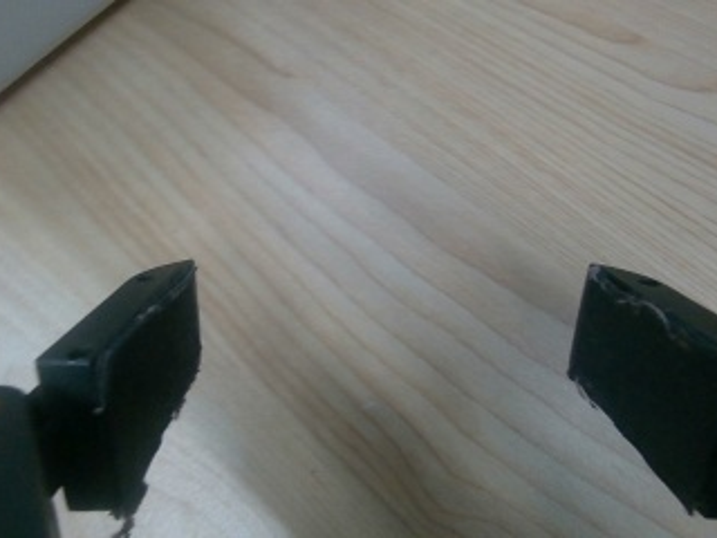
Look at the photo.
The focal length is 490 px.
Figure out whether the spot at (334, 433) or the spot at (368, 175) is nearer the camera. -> spot at (334, 433)
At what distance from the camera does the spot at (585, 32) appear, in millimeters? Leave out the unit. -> 183
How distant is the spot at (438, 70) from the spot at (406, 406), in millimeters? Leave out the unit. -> 118
